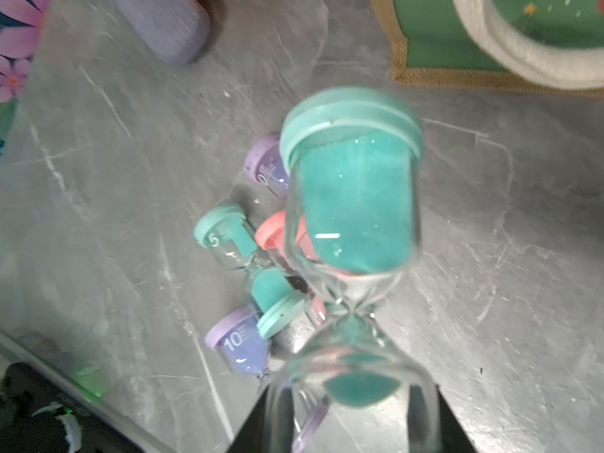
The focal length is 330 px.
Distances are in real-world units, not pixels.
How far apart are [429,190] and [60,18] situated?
1.582ft

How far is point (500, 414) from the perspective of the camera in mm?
220

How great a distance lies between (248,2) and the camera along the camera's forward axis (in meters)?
0.320

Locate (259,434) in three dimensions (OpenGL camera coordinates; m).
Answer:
(-0.009, -0.041, -0.074)

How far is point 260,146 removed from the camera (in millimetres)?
260

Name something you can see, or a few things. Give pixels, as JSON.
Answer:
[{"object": "teal hourglass", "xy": [353, 210]}]

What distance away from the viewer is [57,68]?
426mm

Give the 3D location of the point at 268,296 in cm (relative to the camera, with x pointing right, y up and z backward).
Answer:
(-2.4, -5.1, -26.9)

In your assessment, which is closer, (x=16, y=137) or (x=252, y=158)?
(x=252, y=158)

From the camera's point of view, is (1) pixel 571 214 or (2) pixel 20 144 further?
(2) pixel 20 144

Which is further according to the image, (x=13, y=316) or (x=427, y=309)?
(x=13, y=316)

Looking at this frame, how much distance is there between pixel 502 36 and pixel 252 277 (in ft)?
0.738

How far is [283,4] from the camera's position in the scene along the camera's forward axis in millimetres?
305

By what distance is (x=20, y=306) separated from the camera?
0.420m

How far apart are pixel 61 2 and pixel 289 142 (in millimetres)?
505

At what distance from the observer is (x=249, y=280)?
27.9 cm

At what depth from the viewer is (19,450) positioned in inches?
12.65

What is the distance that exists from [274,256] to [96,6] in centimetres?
36.5
